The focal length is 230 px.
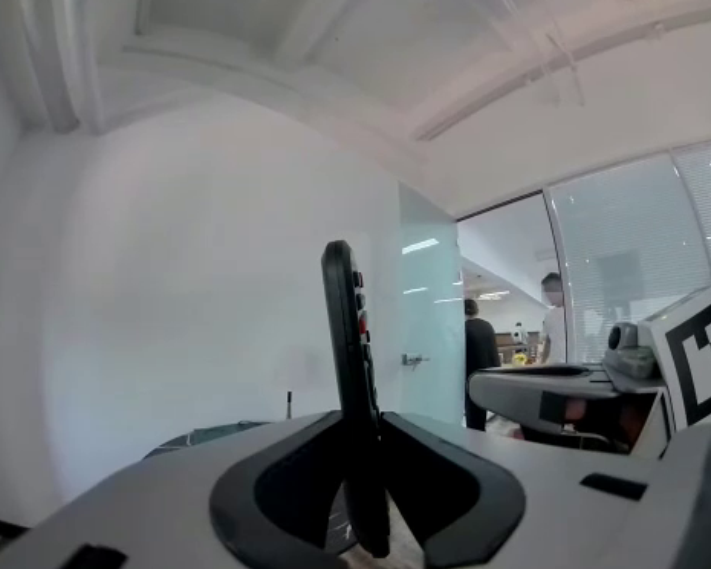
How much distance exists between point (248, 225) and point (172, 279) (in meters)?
0.44

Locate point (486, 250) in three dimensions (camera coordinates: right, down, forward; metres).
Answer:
(1.849, -0.502, 2.986)

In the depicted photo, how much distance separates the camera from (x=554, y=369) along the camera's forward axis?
14.1cm

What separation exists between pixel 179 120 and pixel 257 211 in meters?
0.70

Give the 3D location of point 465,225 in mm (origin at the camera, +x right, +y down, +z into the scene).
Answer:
(1261, -689, 2476)

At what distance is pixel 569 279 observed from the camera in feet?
4.25

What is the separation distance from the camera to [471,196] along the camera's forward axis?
6.716 feet

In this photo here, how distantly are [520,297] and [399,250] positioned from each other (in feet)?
10.92

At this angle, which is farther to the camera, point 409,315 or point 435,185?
point 435,185

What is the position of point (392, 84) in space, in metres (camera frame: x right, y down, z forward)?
(0.350, -1.968, 1.869)

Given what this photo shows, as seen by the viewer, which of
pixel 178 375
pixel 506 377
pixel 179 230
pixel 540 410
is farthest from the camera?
pixel 179 230

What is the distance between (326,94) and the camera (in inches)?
67.40

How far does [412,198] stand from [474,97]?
4.525 feet

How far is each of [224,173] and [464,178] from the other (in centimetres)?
214.3

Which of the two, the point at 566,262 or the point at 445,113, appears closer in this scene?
the point at 566,262

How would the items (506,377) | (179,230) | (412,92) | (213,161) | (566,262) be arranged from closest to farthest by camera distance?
(506,377) → (179,230) → (213,161) → (566,262) → (412,92)

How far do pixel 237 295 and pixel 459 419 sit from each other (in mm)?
1989

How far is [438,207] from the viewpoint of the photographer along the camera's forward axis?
1.99 meters

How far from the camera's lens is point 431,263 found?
1.80 m

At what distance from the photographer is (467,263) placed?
2.79 meters

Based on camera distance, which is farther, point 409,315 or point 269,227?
point 409,315

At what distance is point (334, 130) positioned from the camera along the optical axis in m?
1.72

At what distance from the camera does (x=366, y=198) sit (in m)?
1.59
